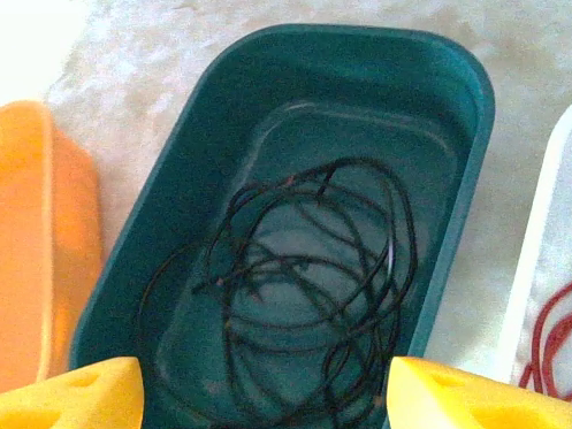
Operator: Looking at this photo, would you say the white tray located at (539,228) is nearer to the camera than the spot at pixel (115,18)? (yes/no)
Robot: Yes
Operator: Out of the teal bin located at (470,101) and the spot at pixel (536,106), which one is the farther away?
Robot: The spot at pixel (536,106)
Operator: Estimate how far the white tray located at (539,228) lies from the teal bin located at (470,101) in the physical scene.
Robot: Approximately 78 millimeters
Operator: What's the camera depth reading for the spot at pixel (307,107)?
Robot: Approximately 306 millimeters
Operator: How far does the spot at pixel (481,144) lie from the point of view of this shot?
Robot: Approximately 197 millimeters
